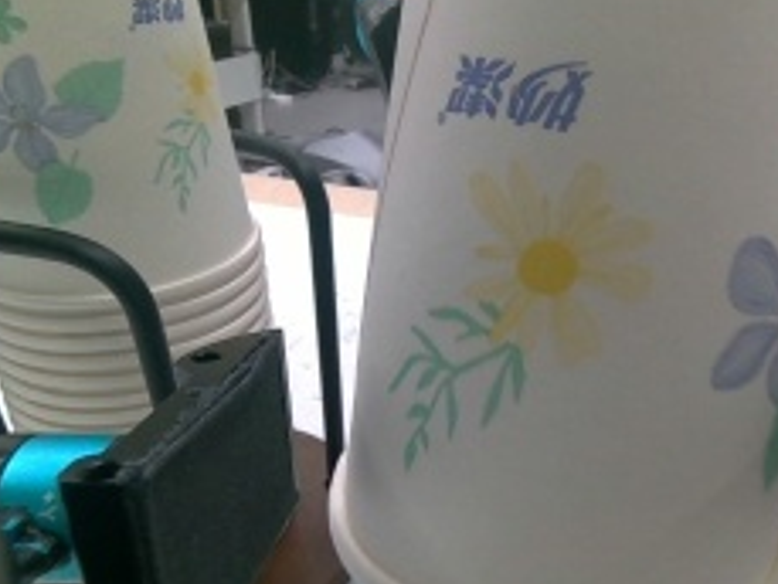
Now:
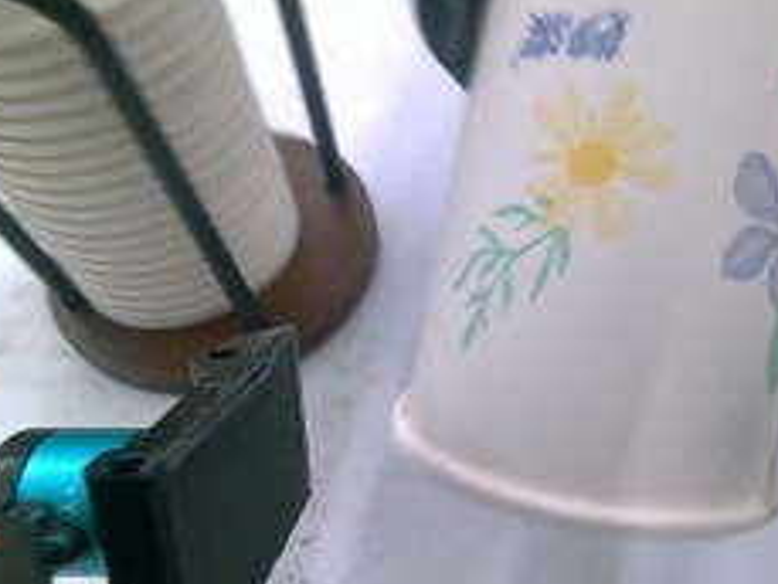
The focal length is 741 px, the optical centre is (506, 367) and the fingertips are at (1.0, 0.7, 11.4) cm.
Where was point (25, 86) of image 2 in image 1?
[76, 344]
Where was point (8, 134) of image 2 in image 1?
[45, 384]
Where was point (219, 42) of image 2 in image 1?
[255, 324]
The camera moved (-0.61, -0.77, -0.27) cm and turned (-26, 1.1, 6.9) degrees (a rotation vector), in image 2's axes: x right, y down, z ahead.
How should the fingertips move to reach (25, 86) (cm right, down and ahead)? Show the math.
In image 1: (76, 344)
Lens distortion: too large to triangulate
Estimated depth ≈ 15.4 cm
Right of the camera = (x − centre x) × depth ÷ focal length = (25 − 506) × 15.4 ÷ 741 = -10.0 cm
Down from the camera = (y − centre y) × depth ÷ focal length = (86 − 367) × 15.4 ÷ 741 = -5.8 cm
Offset = (right, down, depth) − fingertips = (-10.0, -5.8, 15.4) − (1.0, 0.7, 11.4) = (-11.0, -6.5, 4.0) cm
Between the fingers? no
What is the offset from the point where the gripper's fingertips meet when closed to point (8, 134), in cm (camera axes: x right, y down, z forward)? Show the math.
In image 1: (45, 384)
Lens distortion: too large to triangulate
Estimated depth ≈ 16.4 cm
Right of the camera ≈ -11.2 cm
Down from the camera ≈ -5.2 cm
Offset = (right, down, depth) − fingertips = (-11.2, -5.2, 16.4) − (1.0, 0.7, 11.4) = (-12.2, -5.9, 5.0) cm
Between the fingers? no
